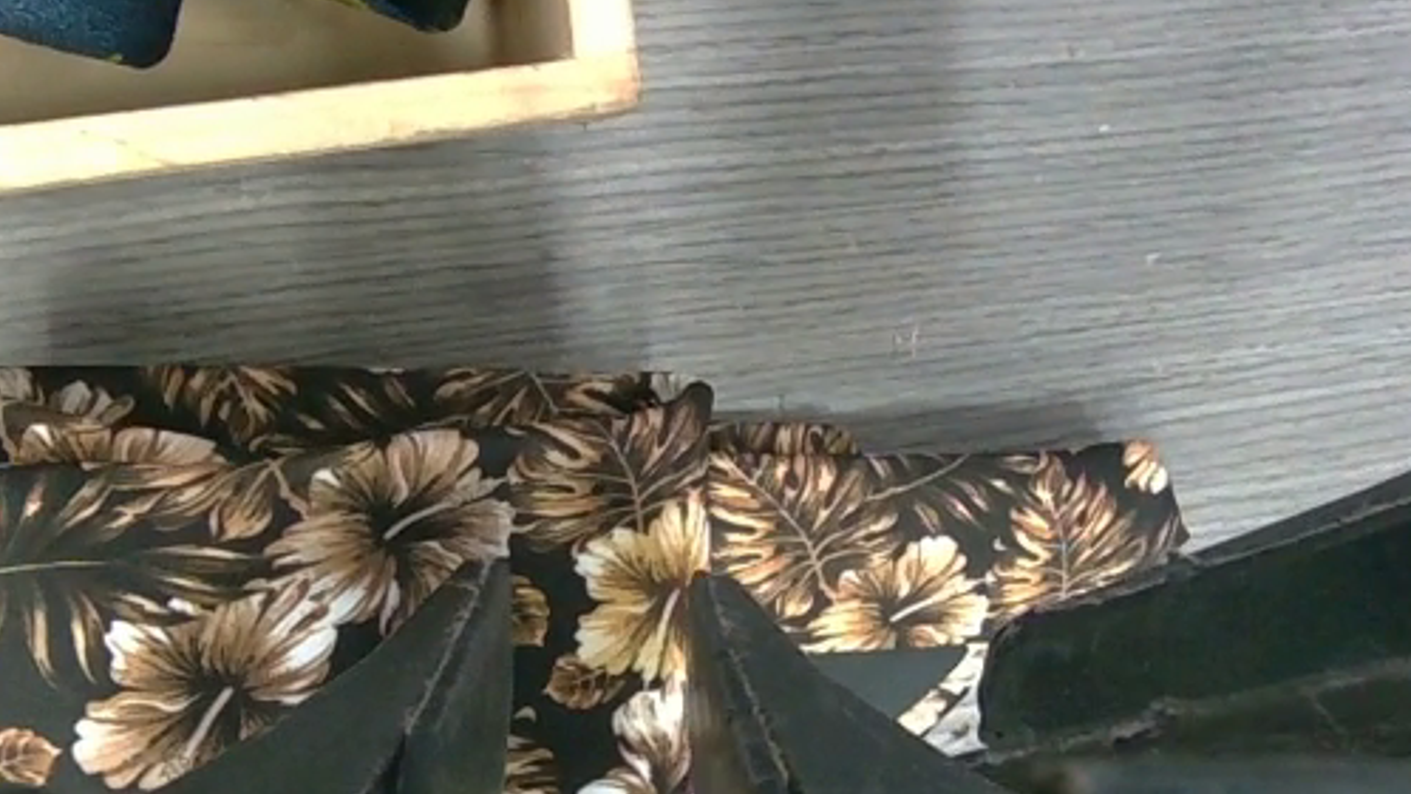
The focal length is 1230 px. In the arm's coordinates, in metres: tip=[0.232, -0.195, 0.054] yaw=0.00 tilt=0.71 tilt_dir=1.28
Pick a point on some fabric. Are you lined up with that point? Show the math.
Fabric: pixel (177, 528)
Where the gripper would land, going straight down: (592, 596)
Offset right in the image ≈ -0.047 m
Offset up in the image ≈ 0.013 m
Image right, in the arm's axes = (cos(yaw), sin(yaw)) = (cos(0.00), sin(0.00)) = (1.000, 0.000)
Image up, in the arm's axes = (-sin(yaw), cos(yaw)) = (0.000, 1.000)
Move = offset right × image right + offset up × image up = -0.047 × (1.000, 0.000) + 0.013 × (0.000, 1.000) = (-0.047, 0.013) m
Target = tip + move = (0.232, -0.195) + (-0.047, 0.013) = (0.185, -0.182) m
Length of the move = √((-0.047)² + 0.013²) = 0.049 m
Lined up (within 0.02 m)? 0.049 ≥ 0.02, so no
